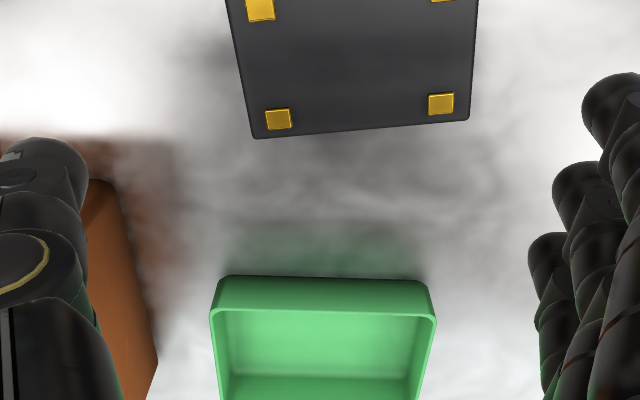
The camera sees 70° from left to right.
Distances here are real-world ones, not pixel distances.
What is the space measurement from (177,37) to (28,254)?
0.173 metres

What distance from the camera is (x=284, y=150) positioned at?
273 mm

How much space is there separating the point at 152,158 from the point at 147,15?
8.2 centimetres

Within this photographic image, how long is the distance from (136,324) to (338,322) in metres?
0.145

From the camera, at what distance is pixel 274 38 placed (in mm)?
226

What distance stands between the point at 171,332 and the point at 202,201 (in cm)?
13.0

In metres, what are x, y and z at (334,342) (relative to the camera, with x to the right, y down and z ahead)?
(0.011, 0.111, 0.361)

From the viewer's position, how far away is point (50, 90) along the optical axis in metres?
0.254

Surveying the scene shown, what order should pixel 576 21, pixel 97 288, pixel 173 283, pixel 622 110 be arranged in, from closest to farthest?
pixel 622 110 < pixel 576 21 < pixel 97 288 < pixel 173 283

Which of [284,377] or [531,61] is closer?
[531,61]

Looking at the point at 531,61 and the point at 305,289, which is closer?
the point at 531,61

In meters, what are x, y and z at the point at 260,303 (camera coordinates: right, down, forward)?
(-0.039, 0.067, 0.300)

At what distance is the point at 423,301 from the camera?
307mm

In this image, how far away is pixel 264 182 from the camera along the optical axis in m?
0.285

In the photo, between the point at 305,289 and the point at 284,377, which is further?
the point at 284,377

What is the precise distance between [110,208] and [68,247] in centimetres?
18.8

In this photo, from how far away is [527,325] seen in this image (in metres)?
0.353

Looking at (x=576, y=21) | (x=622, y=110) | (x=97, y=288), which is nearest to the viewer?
(x=622, y=110)

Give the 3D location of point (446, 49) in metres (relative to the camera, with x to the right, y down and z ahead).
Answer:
(0.063, -0.074, 0.228)

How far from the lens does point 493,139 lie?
0.268m

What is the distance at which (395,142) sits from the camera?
0.884ft

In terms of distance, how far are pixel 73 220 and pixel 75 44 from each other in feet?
0.518

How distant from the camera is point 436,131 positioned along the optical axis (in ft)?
0.871
